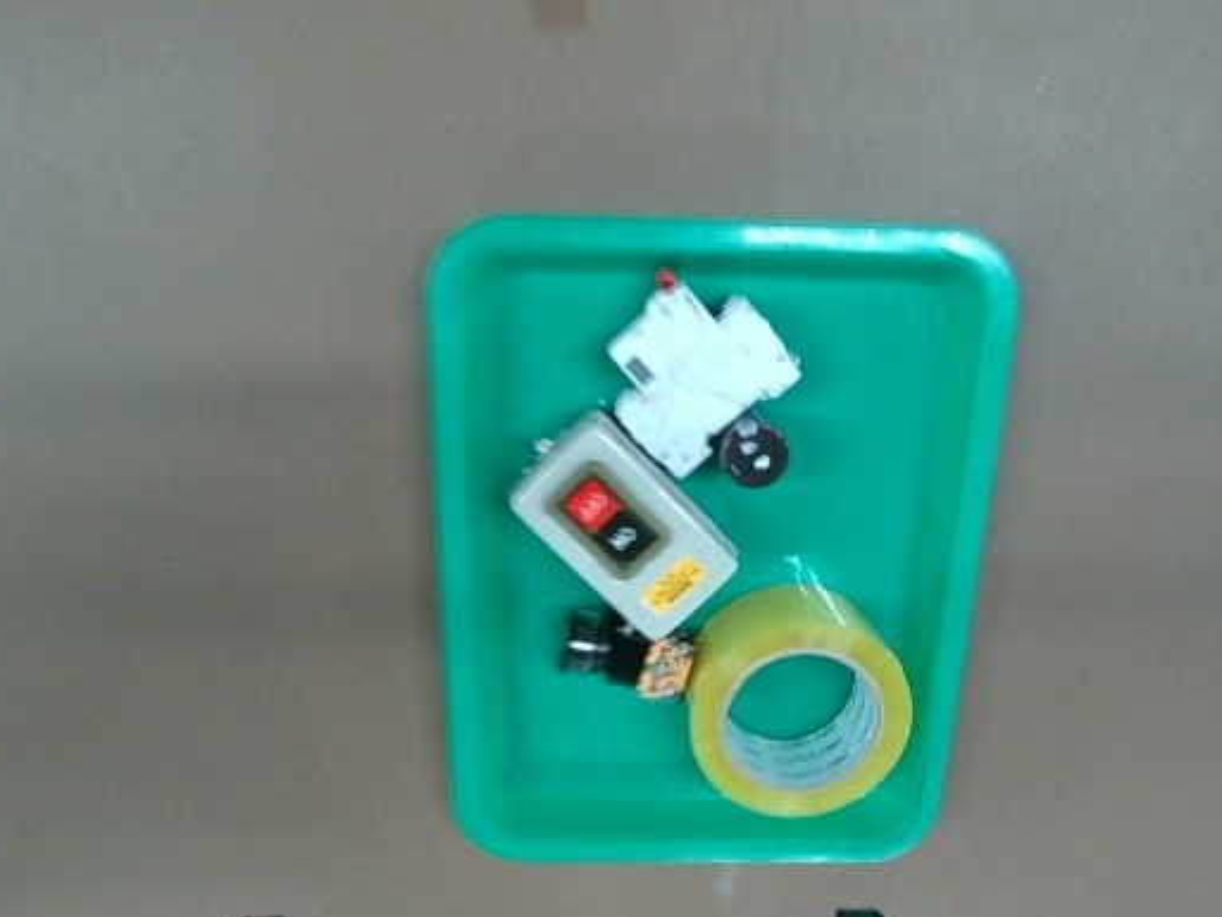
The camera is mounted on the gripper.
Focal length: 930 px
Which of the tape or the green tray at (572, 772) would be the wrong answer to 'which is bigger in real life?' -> the tape
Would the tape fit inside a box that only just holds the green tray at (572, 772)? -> yes
